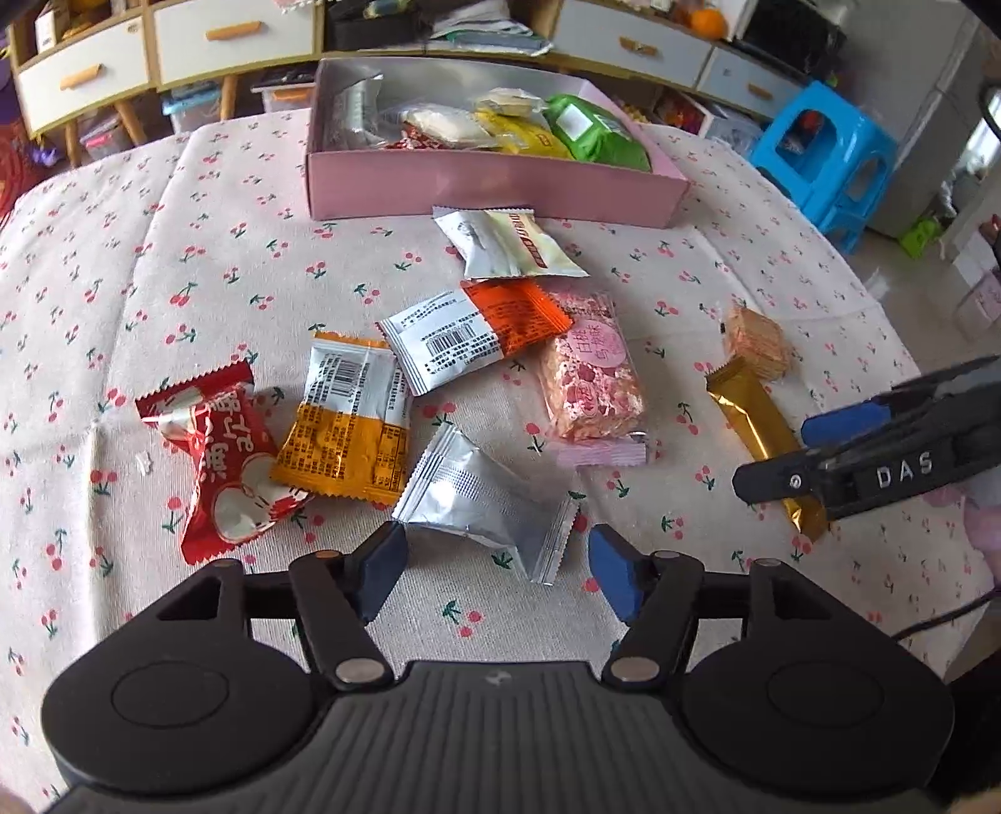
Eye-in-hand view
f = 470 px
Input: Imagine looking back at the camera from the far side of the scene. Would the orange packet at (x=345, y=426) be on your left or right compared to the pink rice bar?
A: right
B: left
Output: A: right
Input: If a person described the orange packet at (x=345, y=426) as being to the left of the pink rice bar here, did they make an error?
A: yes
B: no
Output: B: no
